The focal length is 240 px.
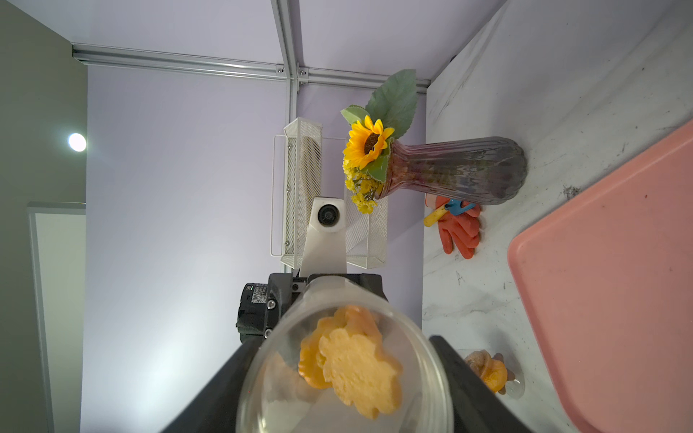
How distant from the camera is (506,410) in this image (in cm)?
6.0

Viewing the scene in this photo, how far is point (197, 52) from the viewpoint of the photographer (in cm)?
63.7

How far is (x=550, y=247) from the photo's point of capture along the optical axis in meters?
0.32

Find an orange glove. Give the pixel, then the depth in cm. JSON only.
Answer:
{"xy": [459, 232], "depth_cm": 49.1}

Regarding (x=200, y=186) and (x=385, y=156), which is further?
(x=200, y=186)

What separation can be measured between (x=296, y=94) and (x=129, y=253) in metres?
0.62

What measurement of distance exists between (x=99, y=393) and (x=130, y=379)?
0.281 feet

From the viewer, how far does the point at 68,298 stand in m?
0.79

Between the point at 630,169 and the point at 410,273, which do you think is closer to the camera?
the point at 630,169

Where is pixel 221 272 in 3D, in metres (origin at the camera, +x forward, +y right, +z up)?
(0.688, -0.343, -0.162)

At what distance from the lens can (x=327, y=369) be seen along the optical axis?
0.08m

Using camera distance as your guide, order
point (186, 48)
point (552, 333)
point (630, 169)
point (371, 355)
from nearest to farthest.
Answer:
point (371, 355), point (630, 169), point (552, 333), point (186, 48)

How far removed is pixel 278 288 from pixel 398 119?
24.3 cm

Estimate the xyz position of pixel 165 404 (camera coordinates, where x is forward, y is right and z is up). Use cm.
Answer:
(68.2, -49.9, -50.8)

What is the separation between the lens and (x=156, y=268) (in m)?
0.67

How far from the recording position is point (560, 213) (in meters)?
0.30

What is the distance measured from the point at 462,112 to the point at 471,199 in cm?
23.1

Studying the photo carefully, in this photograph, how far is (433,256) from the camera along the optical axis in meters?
0.64
